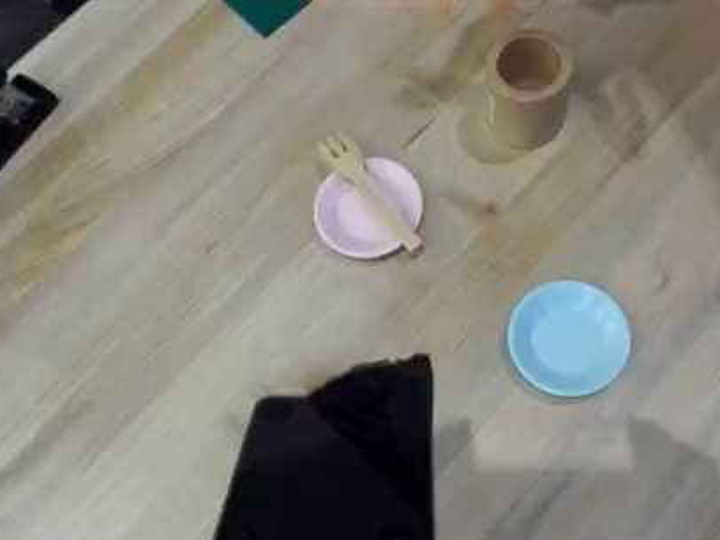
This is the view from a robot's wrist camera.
Operator: What's the actual width across the light blue plate at <570, 332>?
a: 67 cm b: 16 cm c: 33 cm d: 8 cm
Robot: d
Operator: Please give distance of the pink plate at <352, 230> from the light blue plate at <570, 332>.
a: 37 cm b: 17 cm c: 172 cm d: 80 cm
Robot: b
